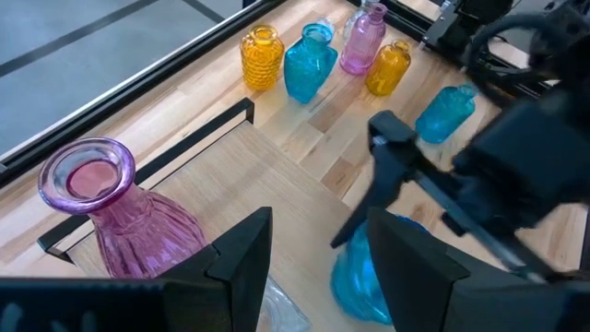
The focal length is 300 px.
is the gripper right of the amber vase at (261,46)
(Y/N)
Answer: Y
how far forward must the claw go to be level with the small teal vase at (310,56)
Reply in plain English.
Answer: 0.389 m or so.
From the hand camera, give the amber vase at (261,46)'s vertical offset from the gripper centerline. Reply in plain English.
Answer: Looks like 0.075 m up.
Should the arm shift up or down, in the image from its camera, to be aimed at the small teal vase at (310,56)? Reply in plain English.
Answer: Up, as the camera sees it.
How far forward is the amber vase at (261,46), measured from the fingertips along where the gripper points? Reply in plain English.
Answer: Something like 0.406 m.
